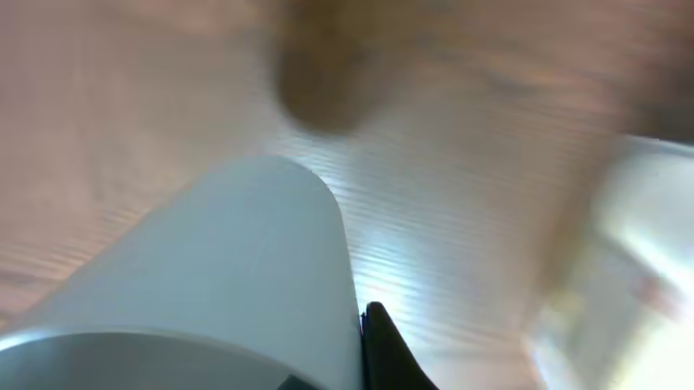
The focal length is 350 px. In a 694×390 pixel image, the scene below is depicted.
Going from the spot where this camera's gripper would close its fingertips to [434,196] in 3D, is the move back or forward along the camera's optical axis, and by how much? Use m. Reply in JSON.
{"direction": "forward", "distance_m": 0.127}

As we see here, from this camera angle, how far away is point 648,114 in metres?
0.20

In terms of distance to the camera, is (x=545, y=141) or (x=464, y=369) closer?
(x=545, y=141)

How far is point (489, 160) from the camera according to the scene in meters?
0.21

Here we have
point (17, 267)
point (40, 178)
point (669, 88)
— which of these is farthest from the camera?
point (17, 267)

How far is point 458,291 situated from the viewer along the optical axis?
24.9 cm

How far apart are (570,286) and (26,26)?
37.3 cm

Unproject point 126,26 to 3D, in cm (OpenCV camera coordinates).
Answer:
(-12.3, -9.3, 19.2)

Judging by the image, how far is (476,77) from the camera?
0.19m

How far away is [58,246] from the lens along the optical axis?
249mm

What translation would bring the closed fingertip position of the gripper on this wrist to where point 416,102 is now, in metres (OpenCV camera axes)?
(0.039, -0.087, 0.106)

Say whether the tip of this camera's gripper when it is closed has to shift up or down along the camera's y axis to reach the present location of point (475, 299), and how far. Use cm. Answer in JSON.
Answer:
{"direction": "down", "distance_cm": 4.1}

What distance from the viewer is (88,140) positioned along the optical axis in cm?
21.8

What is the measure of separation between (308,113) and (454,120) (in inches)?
3.35

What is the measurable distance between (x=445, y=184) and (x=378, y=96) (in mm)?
68

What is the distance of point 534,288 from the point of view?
0.24 meters

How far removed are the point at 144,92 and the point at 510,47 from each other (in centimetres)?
20.8

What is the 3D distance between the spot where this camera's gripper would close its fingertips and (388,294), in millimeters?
163

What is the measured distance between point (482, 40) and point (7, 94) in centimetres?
27.8

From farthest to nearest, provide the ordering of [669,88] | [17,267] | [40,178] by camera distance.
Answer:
[17,267] > [40,178] > [669,88]

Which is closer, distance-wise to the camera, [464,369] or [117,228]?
[117,228]

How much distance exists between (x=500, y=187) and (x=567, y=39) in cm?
8.8

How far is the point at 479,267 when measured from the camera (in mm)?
240

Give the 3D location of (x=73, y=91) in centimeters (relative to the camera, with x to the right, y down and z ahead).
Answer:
(-16.4, -6.2, 20.7)

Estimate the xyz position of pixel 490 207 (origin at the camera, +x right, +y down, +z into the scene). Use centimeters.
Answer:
(9.0, 0.8, 22.3)

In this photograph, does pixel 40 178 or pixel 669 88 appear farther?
pixel 40 178

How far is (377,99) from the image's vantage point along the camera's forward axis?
0.660 feet
